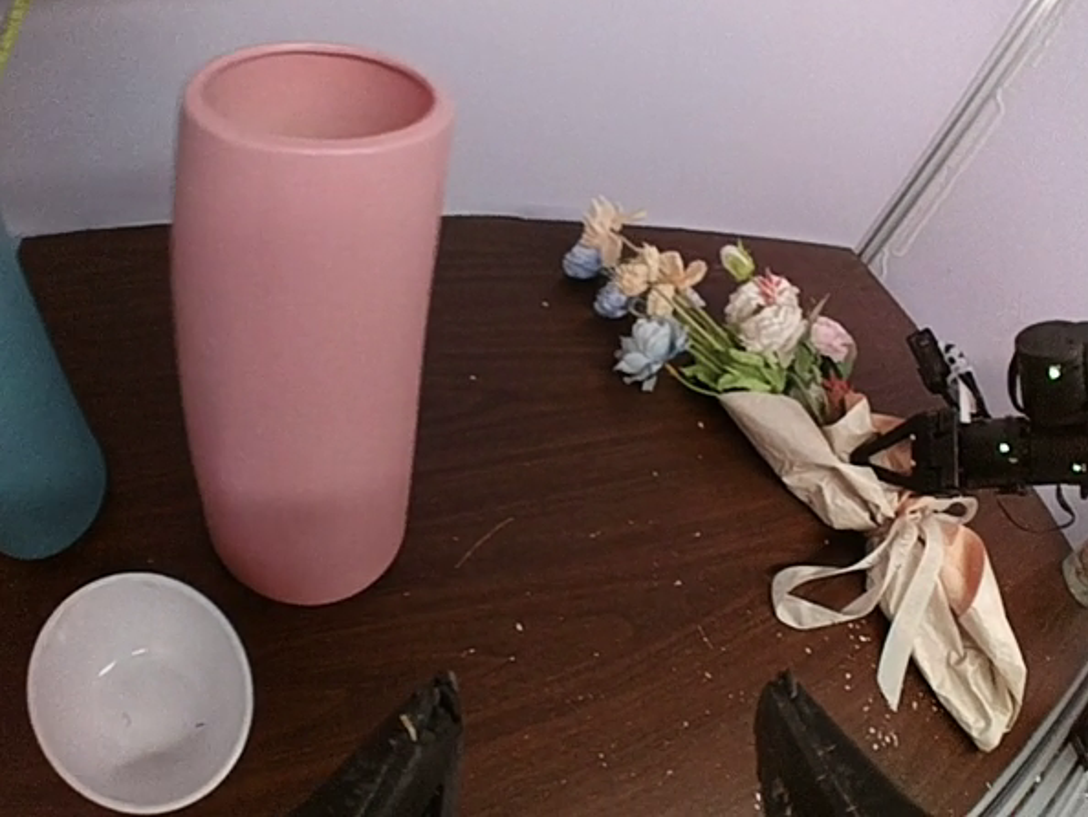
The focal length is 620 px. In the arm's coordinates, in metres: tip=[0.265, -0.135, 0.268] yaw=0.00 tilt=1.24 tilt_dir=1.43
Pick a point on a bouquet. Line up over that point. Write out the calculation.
Bouquet: pixel (775, 359)
Spot straight below the gripper: (435, 812)
Offset right in the image ≈ 0.218 m
Offset up in the image ≈ 0.353 m
Image right, in the arm's axes = (cos(yaw), sin(yaw)) = (cos(0.00), sin(0.00)) = (1.000, 0.000)
Image up, in the arm's axes = (-sin(yaw), cos(yaw)) = (0.000, 1.000)
Move = offset right × image right + offset up × image up = 0.218 × (1.000, 0.000) + 0.353 × (0.000, 1.000) = (0.218, 0.353) m
New position = tip + move = (0.265, -0.135) + (0.218, 0.353) = (0.483, 0.218) m
Length of the move = √(0.218² + 0.353²) = 0.415 m
Lined up before the move (within 0.02 m)? 0.415 ≥ 0.02, so no
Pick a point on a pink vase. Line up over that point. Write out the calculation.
Pink vase: pixel (312, 167)
Spot straight below the gripper: (435, 812)
Offset right in the image ≈ -0.087 m
Offset up in the image ≈ 0.110 m
Image right, in the arm's axes = (cos(yaw), sin(yaw)) = (cos(0.00), sin(0.00)) = (1.000, 0.000)
Image up, in the arm's axes = (-sin(yaw), cos(yaw)) = (0.000, 1.000)
Move = offset right × image right + offset up × image up = -0.087 × (1.000, 0.000) + 0.110 × (0.000, 1.000) = (-0.087, 0.110) m
New position = tip + move = (0.265, -0.135) + (-0.087, 0.110) = (0.178, -0.025) m
Length of the move = √((-0.087)² + 0.110²) = 0.140 m
Lined up before the move (within 0.02 m)? 0.140 ≥ 0.02, so no
